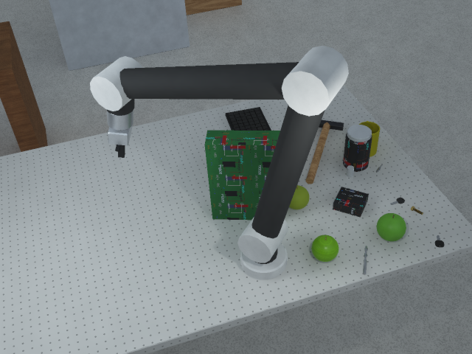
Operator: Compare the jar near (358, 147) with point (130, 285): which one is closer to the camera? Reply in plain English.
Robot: Point (130, 285) is closer.
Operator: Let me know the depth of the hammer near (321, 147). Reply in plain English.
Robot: Maybe 1.83 meters.
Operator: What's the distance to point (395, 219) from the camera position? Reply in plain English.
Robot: It's about 1.50 meters away.
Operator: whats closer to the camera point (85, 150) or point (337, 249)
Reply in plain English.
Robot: Point (337, 249) is closest.
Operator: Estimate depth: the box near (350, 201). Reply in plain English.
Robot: Its depth is about 1.62 meters.
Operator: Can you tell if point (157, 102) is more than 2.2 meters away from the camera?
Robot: yes
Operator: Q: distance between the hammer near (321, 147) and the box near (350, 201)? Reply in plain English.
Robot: It's about 0.27 meters.
